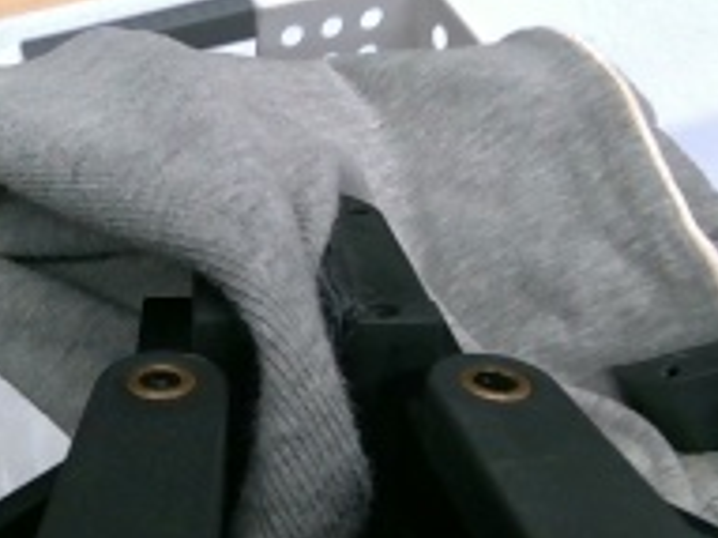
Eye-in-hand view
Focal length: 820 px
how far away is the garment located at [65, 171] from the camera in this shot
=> Roughly 3.7 inches.
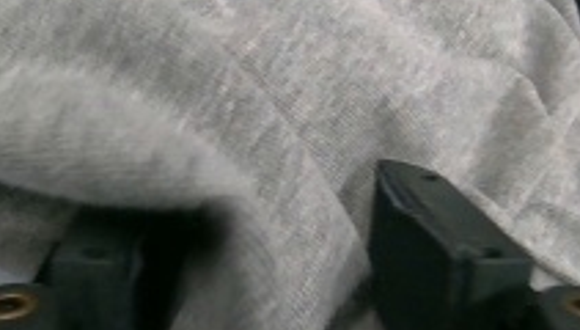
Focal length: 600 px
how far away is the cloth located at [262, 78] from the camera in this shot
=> Roughly 3.7 inches.
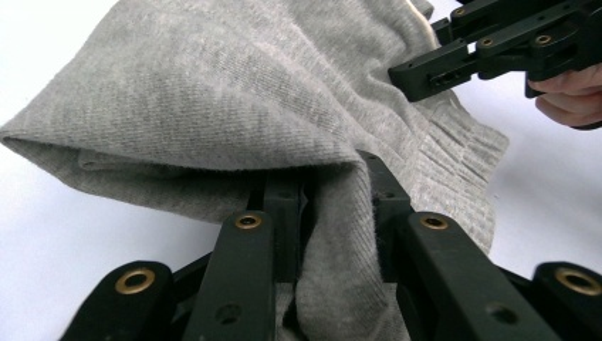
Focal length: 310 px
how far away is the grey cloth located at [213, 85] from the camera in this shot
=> Roughly 3.0 inches.
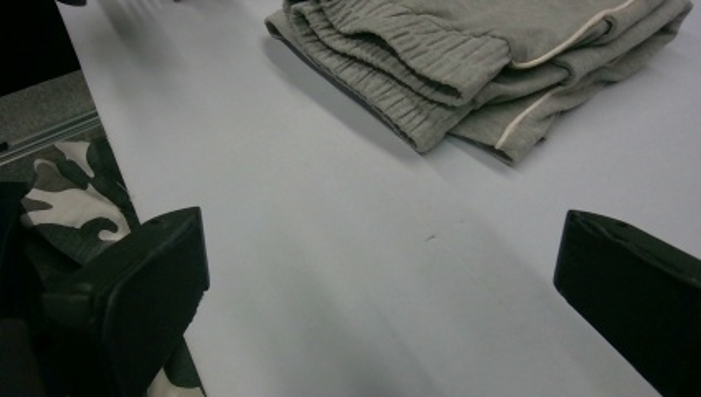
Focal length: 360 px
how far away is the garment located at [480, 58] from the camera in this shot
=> Roughly 7.3 inches.
